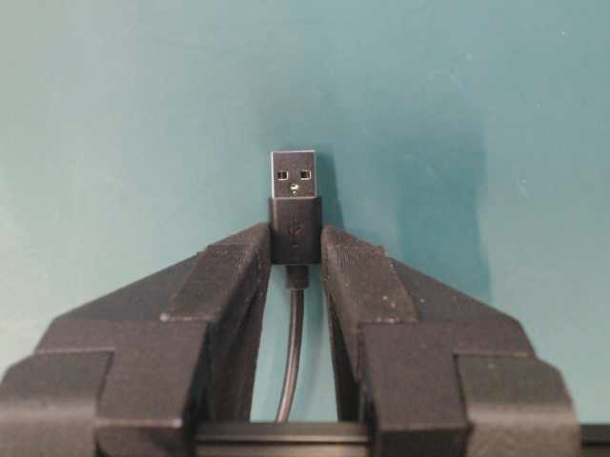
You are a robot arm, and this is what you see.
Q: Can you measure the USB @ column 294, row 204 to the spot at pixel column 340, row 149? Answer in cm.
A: 2.1 cm
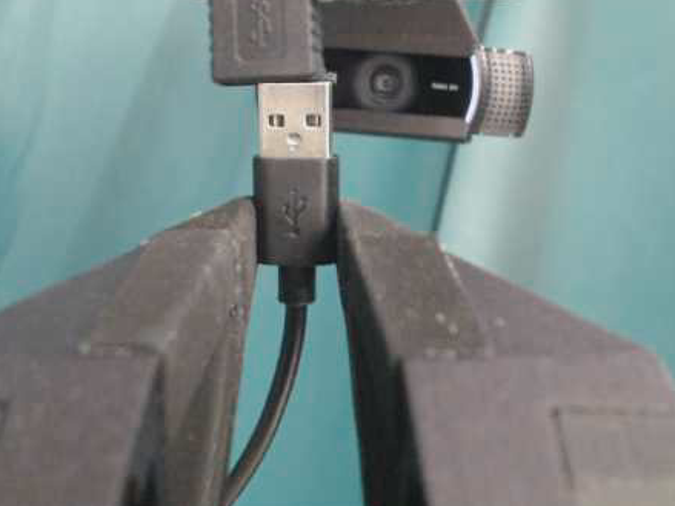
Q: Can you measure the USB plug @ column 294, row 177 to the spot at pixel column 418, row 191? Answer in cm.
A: 51.0 cm
